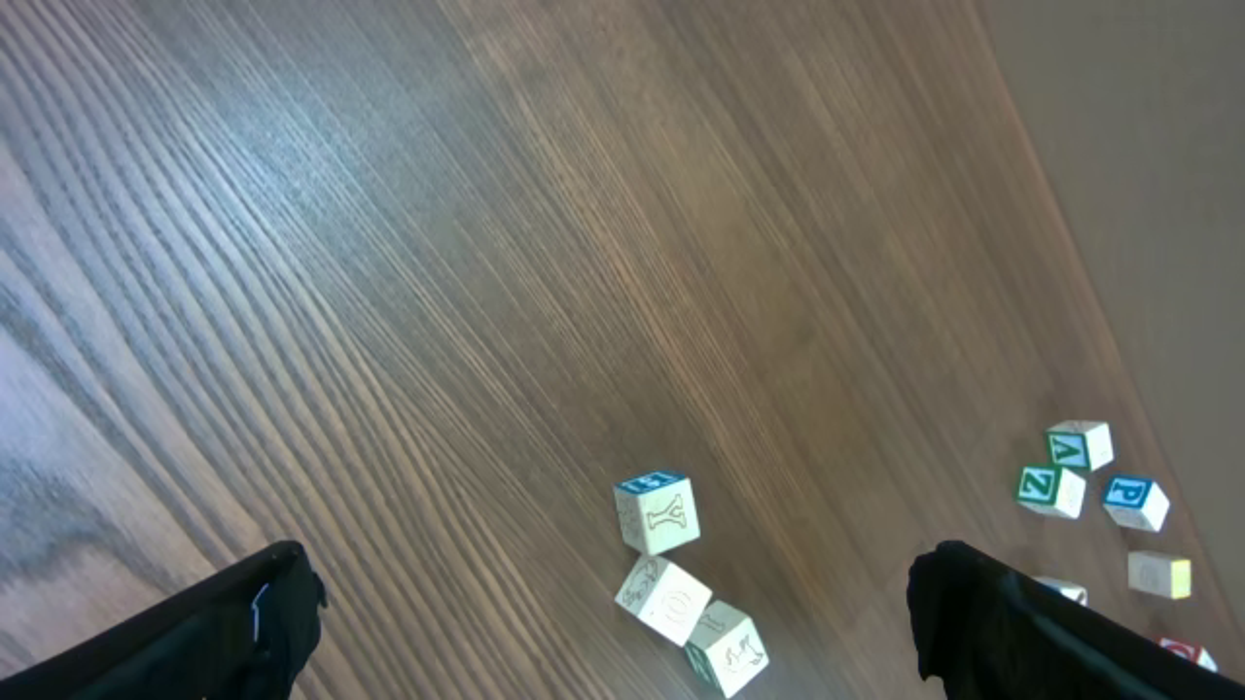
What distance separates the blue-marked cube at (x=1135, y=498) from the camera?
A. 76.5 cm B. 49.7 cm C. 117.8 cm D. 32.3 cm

B

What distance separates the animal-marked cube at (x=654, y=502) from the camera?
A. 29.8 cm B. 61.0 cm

A

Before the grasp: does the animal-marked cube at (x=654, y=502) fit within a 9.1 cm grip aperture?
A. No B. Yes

B

